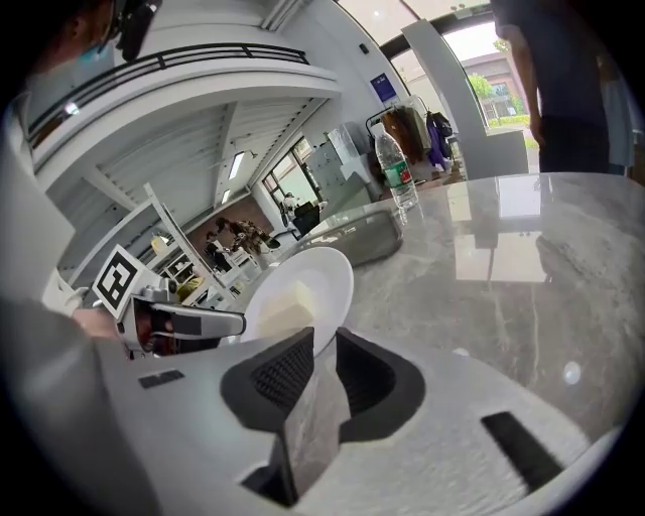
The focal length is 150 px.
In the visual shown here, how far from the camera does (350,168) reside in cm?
264.6

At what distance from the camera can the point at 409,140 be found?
1857 millimetres

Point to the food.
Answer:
(286, 308)

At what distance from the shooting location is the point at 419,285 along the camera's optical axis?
0.178 m

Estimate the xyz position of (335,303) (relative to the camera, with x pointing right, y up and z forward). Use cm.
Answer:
(0.9, -4.4, 12.3)

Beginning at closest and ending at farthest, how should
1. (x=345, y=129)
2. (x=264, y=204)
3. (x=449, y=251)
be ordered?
1. (x=449, y=251)
2. (x=345, y=129)
3. (x=264, y=204)

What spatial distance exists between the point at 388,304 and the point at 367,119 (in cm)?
316.2

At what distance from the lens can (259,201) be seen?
4.997 metres

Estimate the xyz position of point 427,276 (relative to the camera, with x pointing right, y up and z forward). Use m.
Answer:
(0.141, -0.034, 0.182)

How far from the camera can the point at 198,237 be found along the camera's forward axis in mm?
4166

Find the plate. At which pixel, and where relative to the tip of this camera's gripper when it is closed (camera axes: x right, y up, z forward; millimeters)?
(316, 271), offset (-1, 33, 47)

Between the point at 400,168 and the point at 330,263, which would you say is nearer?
the point at 330,263

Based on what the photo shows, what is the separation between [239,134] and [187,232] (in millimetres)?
3678

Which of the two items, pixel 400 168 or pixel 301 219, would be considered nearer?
pixel 400 168

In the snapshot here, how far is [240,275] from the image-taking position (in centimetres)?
195.1

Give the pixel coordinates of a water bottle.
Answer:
[394,166]

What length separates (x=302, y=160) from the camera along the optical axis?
13.366ft

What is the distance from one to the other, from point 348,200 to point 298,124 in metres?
2.305

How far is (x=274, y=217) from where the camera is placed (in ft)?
17.070

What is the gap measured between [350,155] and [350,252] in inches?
114.97
